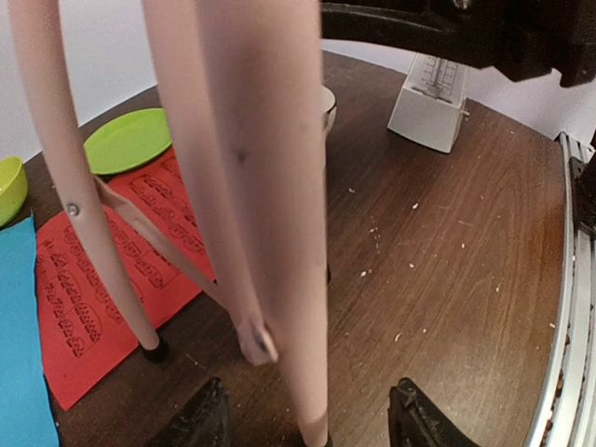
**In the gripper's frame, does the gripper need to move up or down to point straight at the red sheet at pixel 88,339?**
down

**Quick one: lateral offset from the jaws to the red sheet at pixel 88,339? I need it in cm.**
left 18.0

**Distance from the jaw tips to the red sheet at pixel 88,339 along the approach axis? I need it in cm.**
8.4

